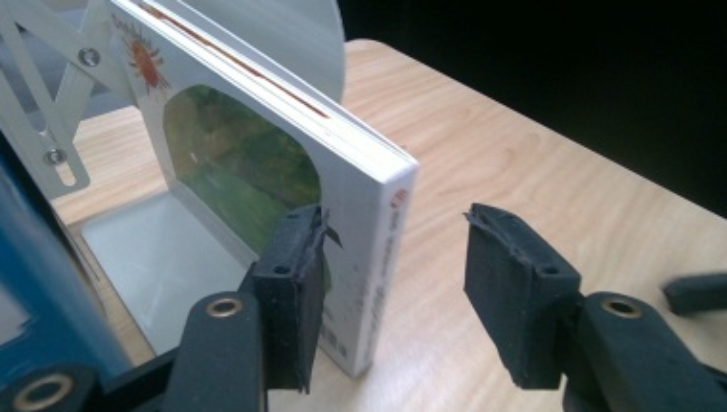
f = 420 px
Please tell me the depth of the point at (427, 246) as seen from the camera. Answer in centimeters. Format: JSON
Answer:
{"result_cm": 27.2}
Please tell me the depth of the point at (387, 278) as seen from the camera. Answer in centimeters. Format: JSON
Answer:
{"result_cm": 15.7}
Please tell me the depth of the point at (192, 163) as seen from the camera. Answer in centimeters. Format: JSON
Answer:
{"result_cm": 21.6}
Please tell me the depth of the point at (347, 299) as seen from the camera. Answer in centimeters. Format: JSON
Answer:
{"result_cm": 16.5}
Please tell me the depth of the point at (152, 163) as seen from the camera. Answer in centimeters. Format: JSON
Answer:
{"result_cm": 29.8}
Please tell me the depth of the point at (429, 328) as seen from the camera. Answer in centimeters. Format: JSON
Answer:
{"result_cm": 22.8}
